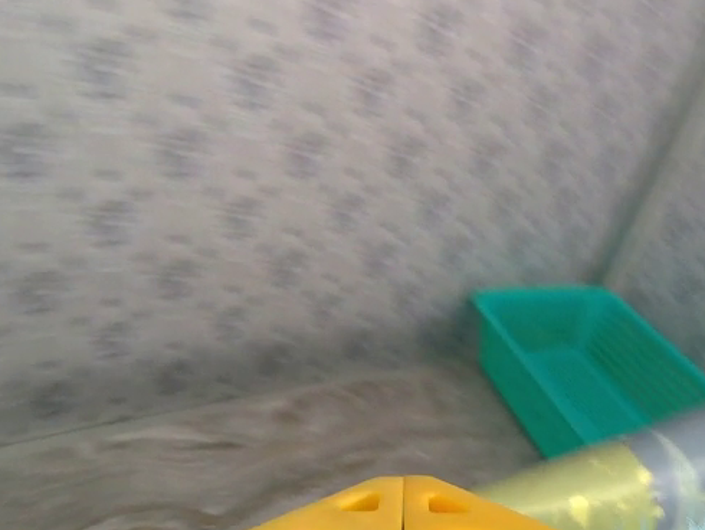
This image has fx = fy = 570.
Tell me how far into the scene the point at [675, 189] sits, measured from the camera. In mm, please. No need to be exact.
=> 790
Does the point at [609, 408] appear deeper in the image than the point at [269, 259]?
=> yes
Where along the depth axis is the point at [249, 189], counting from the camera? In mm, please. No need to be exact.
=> 546
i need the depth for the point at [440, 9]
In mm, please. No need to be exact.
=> 535
